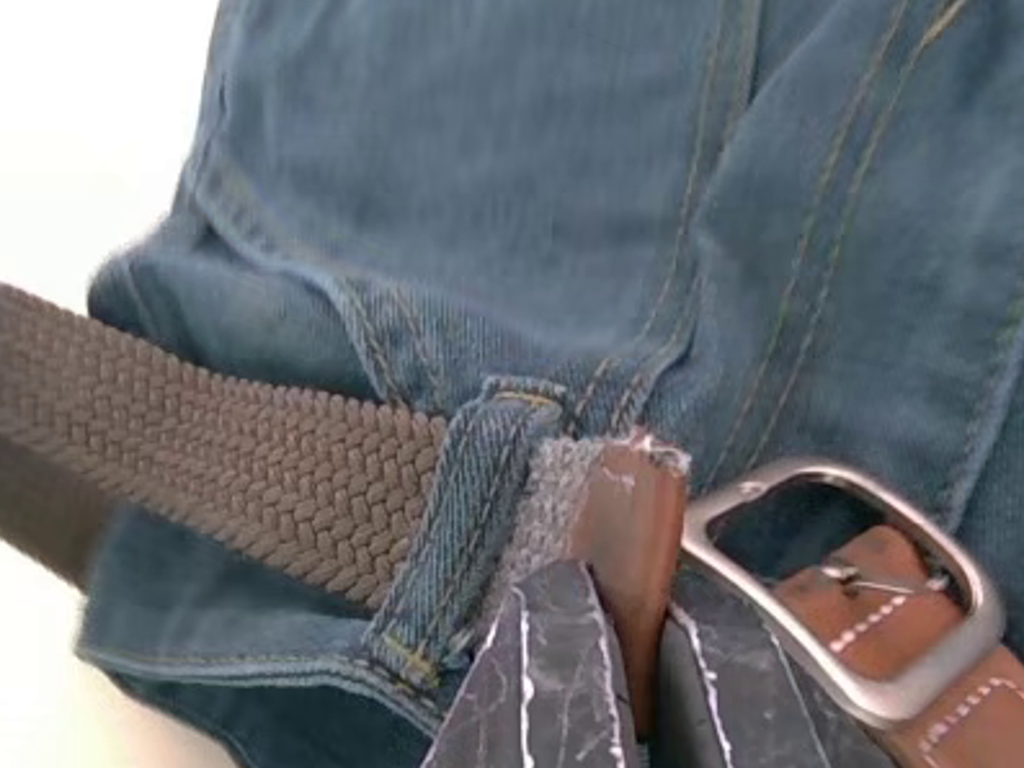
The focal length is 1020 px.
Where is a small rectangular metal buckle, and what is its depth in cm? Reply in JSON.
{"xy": [880, 702], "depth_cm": 11.9}
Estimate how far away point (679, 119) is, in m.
0.196
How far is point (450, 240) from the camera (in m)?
0.217
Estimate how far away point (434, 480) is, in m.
0.136
